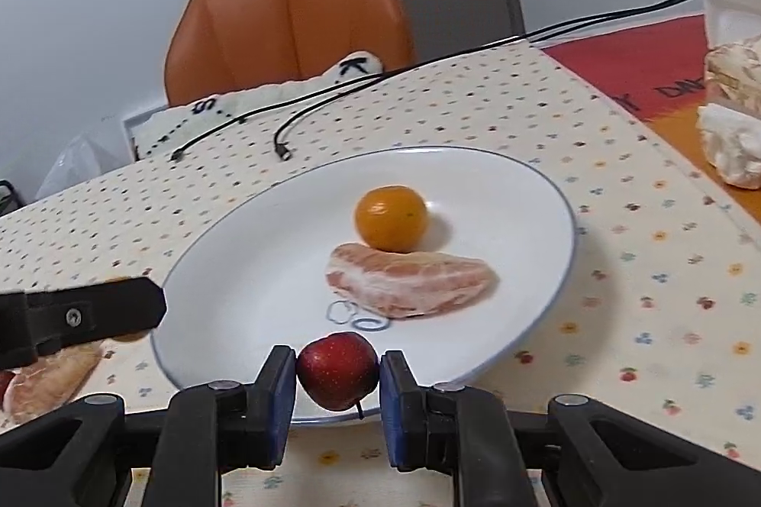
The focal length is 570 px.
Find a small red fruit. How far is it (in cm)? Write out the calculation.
Location: (337, 369)
Edges: (322, 337), (356, 405)
Span in pixels = √((356 - 322)² + (405 - 337)²) = 76 px
Physical span ≈ 1.8 cm
Depth = focal length × physical span / span in pixels = 570 × 1.8 / 76 = 13.5 cm
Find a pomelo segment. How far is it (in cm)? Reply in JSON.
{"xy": [410, 285], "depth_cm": 25.8}
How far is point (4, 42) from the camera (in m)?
1.625
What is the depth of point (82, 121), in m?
1.797
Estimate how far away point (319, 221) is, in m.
0.343
